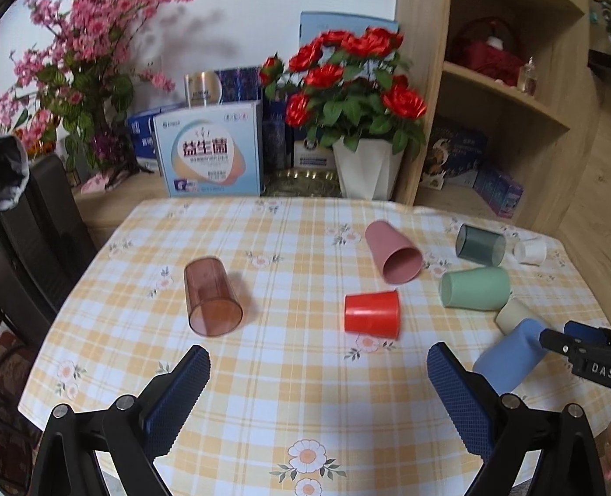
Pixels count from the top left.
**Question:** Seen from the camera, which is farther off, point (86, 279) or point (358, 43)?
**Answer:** point (86, 279)

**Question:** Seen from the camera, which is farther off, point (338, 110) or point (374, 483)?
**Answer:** point (338, 110)

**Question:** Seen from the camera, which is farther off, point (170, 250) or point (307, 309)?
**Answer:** point (170, 250)

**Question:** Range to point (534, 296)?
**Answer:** 39.4 centimetres

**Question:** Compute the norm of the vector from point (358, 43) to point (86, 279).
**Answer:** 64.7 centimetres

